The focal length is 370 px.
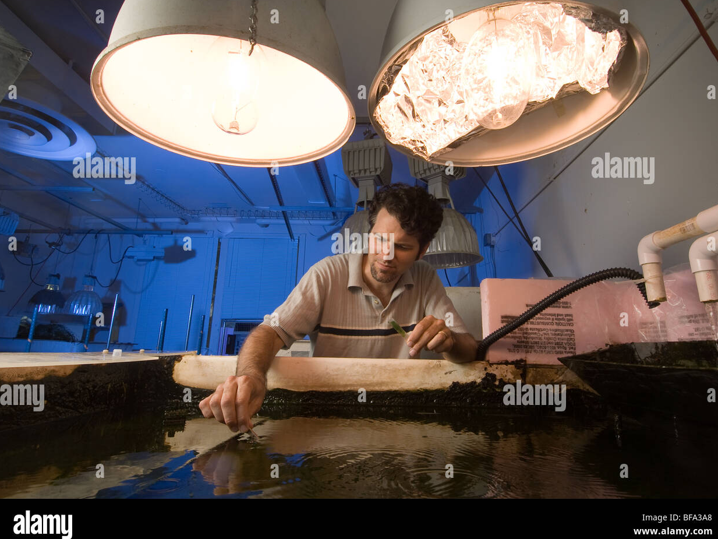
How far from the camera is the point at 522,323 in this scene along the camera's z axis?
4.04 feet

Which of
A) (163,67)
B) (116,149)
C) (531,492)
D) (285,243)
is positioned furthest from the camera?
(285,243)

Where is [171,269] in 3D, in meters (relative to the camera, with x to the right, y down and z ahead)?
(-3.39, 0.00, 6.75)

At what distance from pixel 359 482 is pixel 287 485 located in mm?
109

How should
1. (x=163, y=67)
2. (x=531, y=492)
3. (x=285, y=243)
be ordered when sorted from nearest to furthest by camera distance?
(x=531, y=492) → (x=163, y=67) → (x=285, y=243)

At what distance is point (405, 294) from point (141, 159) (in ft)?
14.9

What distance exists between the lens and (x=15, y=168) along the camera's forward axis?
4831mm

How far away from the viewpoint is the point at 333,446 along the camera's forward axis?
76cm

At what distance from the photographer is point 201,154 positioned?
0.87m

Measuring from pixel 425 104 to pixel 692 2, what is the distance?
1178 millimetres

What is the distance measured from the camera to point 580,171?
6.99ft

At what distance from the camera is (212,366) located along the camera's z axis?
48.5 inches

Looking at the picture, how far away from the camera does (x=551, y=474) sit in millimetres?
610

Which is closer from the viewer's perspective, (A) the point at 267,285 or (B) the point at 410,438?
(B) the point at 410,438

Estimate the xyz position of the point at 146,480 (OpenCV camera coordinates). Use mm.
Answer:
(-313, 311, 547)

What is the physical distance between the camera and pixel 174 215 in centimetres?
667

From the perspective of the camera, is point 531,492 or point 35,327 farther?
point 35,327

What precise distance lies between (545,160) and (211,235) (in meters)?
5.94

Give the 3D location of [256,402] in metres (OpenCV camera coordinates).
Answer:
(-0.25, 0.32, 0.89)

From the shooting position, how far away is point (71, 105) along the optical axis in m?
3.24

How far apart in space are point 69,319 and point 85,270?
36.2 inches

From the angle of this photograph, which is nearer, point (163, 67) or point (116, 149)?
point (163, 67)

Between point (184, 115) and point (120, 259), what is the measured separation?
23.6ft
